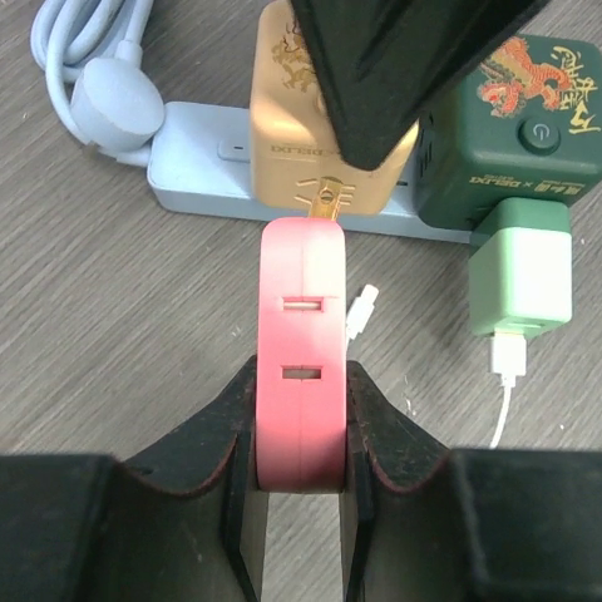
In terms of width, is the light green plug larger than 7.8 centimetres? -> no
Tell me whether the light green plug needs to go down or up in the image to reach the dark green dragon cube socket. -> up
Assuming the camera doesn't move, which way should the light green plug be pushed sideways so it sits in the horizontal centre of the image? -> left
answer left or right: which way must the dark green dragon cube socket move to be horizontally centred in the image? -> left
